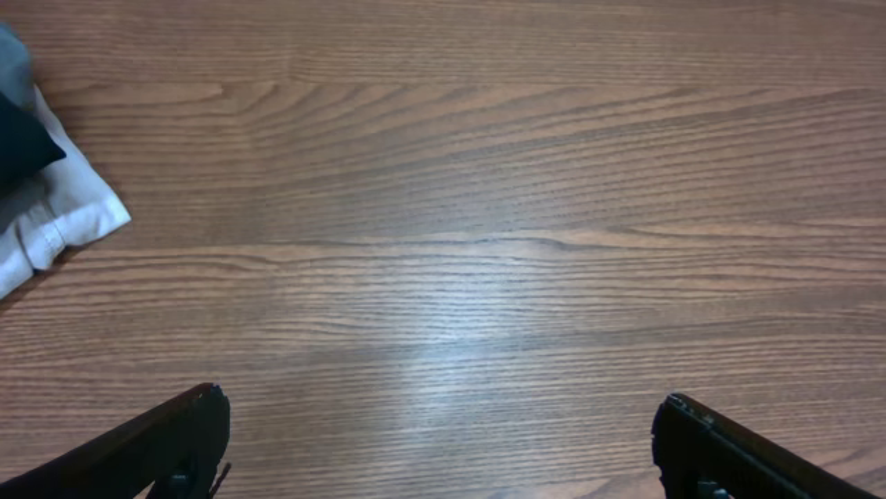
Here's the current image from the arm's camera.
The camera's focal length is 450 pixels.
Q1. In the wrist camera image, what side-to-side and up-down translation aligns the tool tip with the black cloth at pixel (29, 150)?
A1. Translate 19.4 centimeters left and 2.2 centimeters up.

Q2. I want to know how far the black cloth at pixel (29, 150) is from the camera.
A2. Estimated at 20.8 centimeters.

